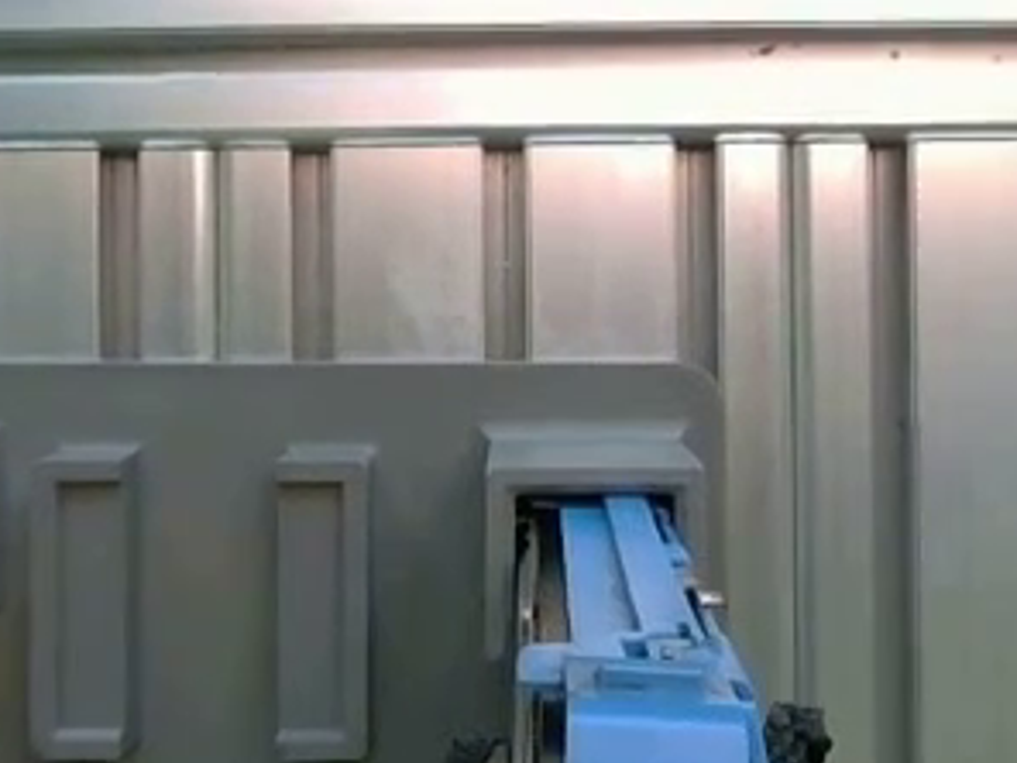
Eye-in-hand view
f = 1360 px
Q: How long is it, the grey holder block near (321, 479)? Roughly is fine.
A: 0.06 meters
Q: Can the hand, opened 0.04 meters, get around the grey holder block near (321, 479)? True or false?
A: true
Q: What's the distance to the grey holder block near (321, 479) from the camera position? Roughly is fine.
A: 0.26 meters
